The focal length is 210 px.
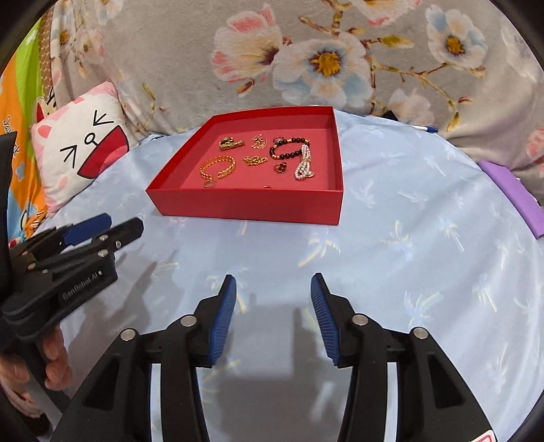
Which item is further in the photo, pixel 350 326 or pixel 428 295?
pixel 428 295

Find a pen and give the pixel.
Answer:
(425, 128)

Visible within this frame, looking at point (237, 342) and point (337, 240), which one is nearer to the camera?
point (237, 342)

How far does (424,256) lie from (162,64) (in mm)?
660

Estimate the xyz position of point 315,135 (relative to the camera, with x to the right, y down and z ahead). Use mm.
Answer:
(77, -170, 351)

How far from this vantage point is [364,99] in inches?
15.27

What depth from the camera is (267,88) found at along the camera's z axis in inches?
16.40

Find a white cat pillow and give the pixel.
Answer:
[82,149]

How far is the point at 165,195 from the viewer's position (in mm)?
235

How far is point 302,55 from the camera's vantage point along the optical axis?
330mm

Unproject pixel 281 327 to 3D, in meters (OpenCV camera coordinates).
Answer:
(0.006, 0.078, 0.152)

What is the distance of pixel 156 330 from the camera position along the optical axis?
0.153m

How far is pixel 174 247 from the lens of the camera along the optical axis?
0.225 metres

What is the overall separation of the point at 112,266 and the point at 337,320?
4.72 inches

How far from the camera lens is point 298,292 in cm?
17.3

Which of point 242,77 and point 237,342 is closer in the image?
point 237,342

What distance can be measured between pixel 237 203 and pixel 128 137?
21.46 inches

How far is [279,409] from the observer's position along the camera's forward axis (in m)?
0.104

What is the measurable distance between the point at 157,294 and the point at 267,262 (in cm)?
11.7
